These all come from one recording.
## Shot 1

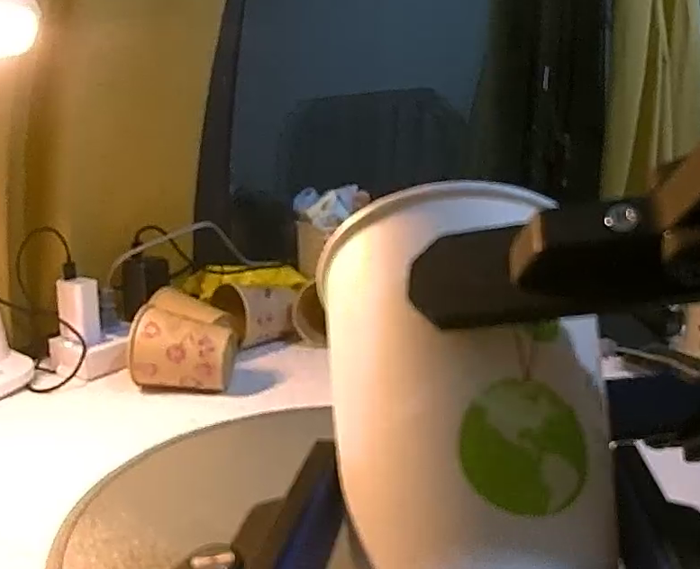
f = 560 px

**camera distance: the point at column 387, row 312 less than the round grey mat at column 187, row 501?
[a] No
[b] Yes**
[b]

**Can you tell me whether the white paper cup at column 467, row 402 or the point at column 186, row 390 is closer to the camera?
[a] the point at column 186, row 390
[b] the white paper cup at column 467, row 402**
[b]

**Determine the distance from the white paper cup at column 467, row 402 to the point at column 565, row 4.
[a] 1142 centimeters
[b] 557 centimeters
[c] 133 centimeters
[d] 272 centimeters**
[c]

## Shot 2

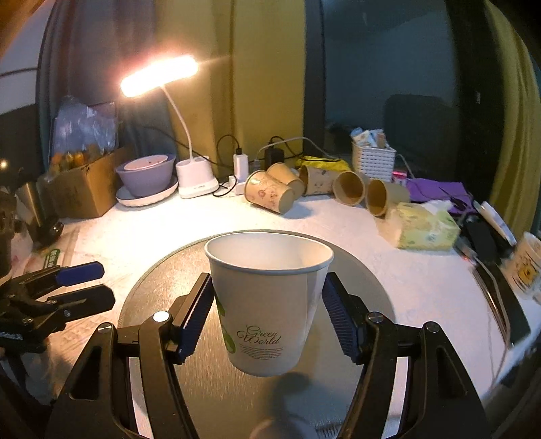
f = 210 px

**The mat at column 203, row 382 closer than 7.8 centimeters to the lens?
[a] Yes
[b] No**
[b]

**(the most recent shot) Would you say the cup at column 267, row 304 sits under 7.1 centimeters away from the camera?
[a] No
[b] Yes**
[a]

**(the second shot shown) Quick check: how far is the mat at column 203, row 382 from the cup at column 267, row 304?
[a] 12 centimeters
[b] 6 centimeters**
[a]

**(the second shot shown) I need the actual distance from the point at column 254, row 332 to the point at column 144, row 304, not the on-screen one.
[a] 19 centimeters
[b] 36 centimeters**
[a]

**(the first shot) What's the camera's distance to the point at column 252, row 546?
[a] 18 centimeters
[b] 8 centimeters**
[b]

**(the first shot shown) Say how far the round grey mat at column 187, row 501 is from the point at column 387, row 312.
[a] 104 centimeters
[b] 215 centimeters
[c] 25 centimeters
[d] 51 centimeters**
[c]

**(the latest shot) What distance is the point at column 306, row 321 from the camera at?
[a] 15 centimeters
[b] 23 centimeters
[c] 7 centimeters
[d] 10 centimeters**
[d]

